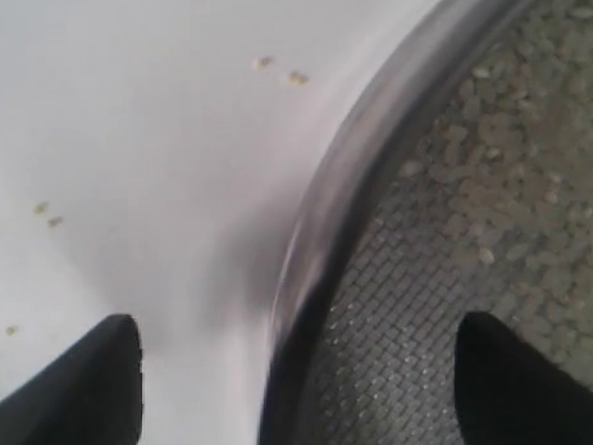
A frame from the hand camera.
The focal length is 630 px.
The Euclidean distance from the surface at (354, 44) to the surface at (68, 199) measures 0.063 metres.
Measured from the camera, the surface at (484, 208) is 0.127 metres away.
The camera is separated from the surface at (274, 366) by 0.136 metres.
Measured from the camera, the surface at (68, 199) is 0.123 metres away.
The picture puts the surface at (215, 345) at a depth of 0.136 metres.
